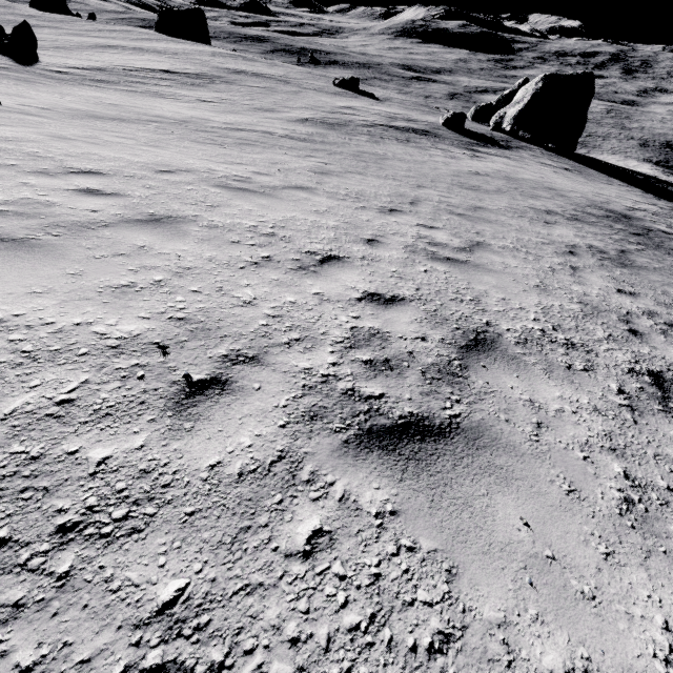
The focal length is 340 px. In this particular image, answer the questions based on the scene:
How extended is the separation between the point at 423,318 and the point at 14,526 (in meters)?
3.44

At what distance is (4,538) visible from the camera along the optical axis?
4.17 feet

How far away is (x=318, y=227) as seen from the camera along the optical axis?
5500 millimetres

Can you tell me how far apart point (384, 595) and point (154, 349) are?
6.53 feet

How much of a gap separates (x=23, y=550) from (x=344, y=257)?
4.15 metres

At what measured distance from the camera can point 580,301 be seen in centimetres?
555

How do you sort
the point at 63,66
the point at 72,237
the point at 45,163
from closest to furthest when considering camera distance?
the point at 72,237, the point at 45,163, the point at 63,66

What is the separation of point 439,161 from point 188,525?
1831 centimetres

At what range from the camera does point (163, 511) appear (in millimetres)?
1486

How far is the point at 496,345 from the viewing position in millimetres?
3637

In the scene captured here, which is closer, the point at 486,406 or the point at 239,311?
the point at 486,406

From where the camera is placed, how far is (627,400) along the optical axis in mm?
3344

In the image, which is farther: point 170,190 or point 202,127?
point 202,127

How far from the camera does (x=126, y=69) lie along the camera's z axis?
2656cm

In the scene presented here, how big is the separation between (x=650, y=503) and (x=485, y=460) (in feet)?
3.99

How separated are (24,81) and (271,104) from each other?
13099 mm

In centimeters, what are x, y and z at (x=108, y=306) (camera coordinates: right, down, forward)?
(-176, -23, 260)

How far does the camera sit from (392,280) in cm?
443

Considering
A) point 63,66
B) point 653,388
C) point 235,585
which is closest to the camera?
point 235,585

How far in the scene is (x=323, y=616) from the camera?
4.37ft

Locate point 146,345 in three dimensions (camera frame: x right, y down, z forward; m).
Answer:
(-1.32, 0.06, 2.34)

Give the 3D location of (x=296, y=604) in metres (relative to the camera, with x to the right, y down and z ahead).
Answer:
(-0.16, 1.07, 1.34)

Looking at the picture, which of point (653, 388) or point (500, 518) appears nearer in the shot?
point (500, 518)
